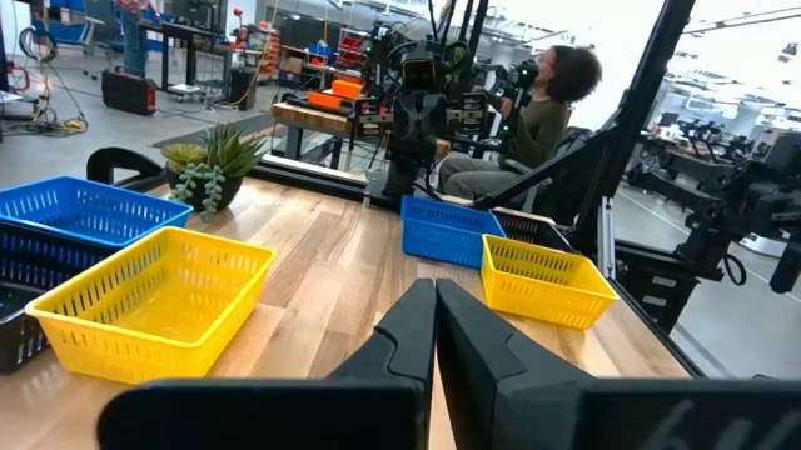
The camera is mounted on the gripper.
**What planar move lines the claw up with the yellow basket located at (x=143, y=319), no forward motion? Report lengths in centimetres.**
23.1 centimeters to the left, then 13.4 centimeters down.

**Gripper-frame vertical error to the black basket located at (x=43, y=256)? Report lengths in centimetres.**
8.2 centimeters down.

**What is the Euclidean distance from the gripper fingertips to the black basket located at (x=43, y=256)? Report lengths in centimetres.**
38.4 centimeters.

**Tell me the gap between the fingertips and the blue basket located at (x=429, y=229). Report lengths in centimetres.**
44.1 centimeters.

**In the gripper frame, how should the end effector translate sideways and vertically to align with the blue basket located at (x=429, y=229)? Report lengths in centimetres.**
2.4 centimeters to the right, then 13.4 centimeters down.

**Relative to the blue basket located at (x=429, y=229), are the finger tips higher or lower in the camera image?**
Lower.

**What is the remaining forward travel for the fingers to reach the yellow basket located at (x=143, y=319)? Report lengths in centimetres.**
19.6 centimeters.

